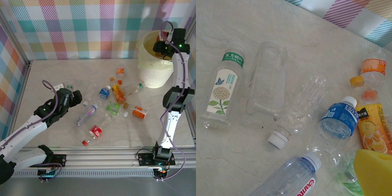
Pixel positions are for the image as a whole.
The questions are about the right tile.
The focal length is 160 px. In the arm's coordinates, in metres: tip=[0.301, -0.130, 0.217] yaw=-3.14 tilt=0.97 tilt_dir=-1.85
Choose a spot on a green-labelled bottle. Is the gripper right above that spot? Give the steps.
Green-labelled bottle: at (224, 86)
Where the gripper would land: (226, 171)
Offset right in the picture ≈ -0.025 m
Offset up in the picture ≈ 0.116 m
Picture right, in the arm's axes = (cos(yaw), sin(yaw)) = (cos(-3.14), sin(-3.14)) = (-1.000, -0.002)
Picture up, in the arm's axes = (-sin(yaw), cos(yaw)) = (0.002, -1.000)
Move = offset right × picture right + offset up × picture up = -0.025 × (-1.000, -0.002) + 0.116 × (0.002, -1.000) = (0.025, -0.116) m
Goal = tip + move = (0.301, -0.130) + (0.025, -0.116) = (0.326, -0.246) m
Length of the move = √(0.025² + (-0.116)²) = 0.119 m
Lined up (within 0.02 m)? 0.119 ≥ 0.02, so no
